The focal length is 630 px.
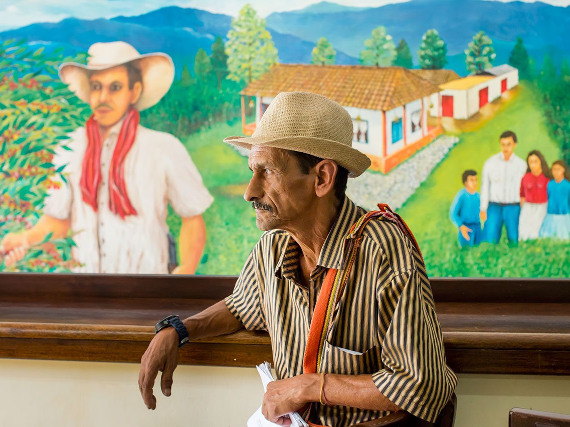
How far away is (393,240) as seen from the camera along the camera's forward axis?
143 cm

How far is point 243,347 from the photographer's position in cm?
180

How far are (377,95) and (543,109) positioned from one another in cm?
50

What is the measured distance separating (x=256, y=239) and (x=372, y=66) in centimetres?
67

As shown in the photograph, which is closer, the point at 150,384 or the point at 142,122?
the point at 150,384

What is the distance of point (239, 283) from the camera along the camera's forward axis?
1.79m

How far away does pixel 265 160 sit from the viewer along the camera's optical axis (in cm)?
145

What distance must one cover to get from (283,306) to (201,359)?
381mm

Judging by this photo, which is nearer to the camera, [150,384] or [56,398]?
[150,384]

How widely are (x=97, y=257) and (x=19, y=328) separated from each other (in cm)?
37

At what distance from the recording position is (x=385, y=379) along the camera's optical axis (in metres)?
1.35

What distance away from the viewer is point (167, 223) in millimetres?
2103

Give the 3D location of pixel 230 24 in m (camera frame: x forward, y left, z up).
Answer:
(2.04, 0.18, 0.62)

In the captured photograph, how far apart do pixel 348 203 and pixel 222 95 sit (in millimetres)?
734

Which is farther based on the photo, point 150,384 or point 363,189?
point 363,189

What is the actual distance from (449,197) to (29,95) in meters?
1.46

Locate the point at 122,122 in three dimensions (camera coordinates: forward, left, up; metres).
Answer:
(2.10, 0.54, 0.30)

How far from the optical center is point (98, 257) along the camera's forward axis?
7.04ft

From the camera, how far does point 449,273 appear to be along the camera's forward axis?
1.96 m

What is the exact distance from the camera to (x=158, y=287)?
83.0 inches

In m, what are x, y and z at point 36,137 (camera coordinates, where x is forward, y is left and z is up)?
(2.16, 0.85, 0.26)
